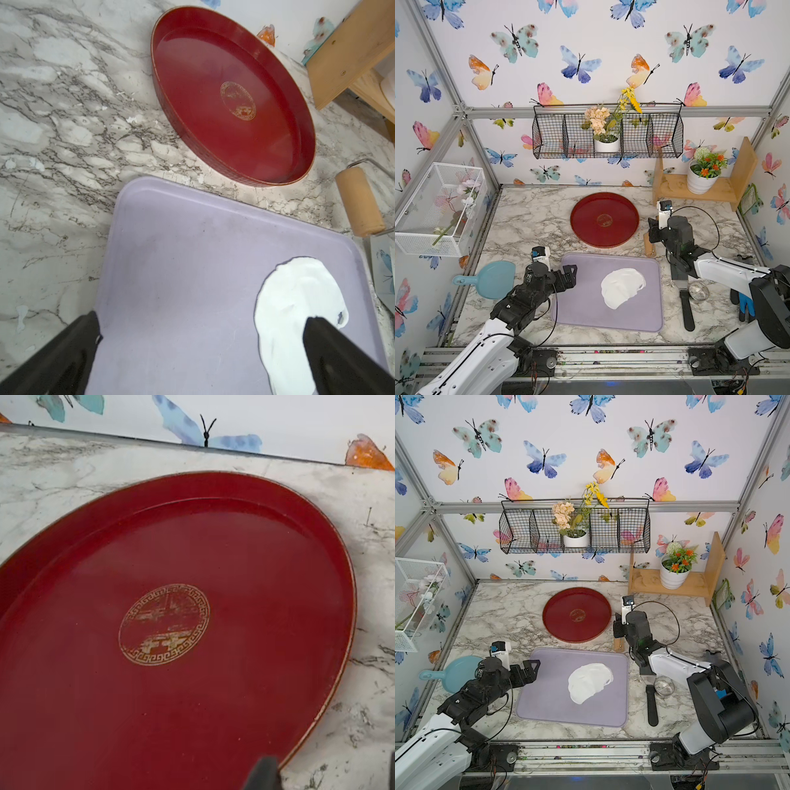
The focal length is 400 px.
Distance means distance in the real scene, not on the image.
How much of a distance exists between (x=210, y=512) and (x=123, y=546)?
0.085 metres

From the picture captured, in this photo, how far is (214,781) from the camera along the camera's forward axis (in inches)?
10.23

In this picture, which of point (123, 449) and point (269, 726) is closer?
point (269, 726)

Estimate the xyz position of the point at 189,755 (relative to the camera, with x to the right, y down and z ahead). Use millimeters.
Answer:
(-1, 94, 275)

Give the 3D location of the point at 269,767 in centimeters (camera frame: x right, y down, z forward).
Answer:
(1.5, 3.3, 8.5)

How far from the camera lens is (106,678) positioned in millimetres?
332

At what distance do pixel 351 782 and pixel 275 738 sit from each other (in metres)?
0.052

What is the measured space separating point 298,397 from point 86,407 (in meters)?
0.296

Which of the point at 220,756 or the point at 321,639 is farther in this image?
the point at 321,639

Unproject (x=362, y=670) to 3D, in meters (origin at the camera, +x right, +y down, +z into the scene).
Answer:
(0.115, 0.052, 0.268)

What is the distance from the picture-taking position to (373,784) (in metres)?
0.227

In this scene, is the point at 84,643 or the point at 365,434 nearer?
the point at 84,643

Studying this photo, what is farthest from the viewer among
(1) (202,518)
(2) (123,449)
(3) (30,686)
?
(2) (123,449)

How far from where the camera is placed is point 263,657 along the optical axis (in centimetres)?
29.7

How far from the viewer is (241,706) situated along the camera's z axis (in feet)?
0.923

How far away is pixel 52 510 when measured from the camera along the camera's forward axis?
0.487 meters

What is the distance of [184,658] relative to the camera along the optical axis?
1.047 feet

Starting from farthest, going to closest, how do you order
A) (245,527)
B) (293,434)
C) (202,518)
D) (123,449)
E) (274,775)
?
(123,449), (293,434), (202,518), (245,527), (274,775)

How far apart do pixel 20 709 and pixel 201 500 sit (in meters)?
0.215

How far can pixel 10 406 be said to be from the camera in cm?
64.9

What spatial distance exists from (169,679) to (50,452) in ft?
1.218

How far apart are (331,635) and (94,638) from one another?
0.610 ft

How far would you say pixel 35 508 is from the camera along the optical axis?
497 millimetres
